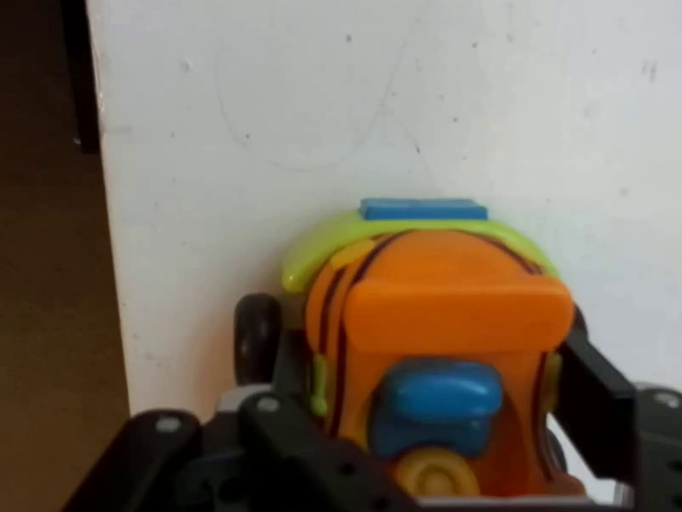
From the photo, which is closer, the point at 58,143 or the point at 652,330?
the point at 652,330

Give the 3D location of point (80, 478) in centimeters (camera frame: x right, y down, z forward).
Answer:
(-43.0, 36.8, 100.0)

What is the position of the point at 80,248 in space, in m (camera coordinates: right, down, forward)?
(-0.372, -0.010, 0.877)

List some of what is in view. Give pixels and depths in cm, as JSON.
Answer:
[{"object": "orange toy car", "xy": [457, 316], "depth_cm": 13.1}]

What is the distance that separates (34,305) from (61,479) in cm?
31.1

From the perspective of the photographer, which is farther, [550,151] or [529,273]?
[550,151]

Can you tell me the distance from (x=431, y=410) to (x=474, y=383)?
11 millimetres

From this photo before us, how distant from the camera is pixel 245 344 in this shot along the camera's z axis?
0.518ft

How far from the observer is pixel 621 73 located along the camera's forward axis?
0.559 ft

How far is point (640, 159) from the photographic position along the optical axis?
177mm

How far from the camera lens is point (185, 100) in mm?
161

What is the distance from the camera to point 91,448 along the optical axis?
0.982 m

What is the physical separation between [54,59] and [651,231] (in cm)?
80.4

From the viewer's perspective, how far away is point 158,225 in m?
0.169

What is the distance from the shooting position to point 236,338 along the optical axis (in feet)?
0.527

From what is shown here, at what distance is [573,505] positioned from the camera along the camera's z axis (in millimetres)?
96

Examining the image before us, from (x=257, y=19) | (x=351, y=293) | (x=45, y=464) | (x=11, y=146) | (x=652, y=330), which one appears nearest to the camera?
(x=351, y=293)

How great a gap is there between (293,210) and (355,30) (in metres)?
0.049
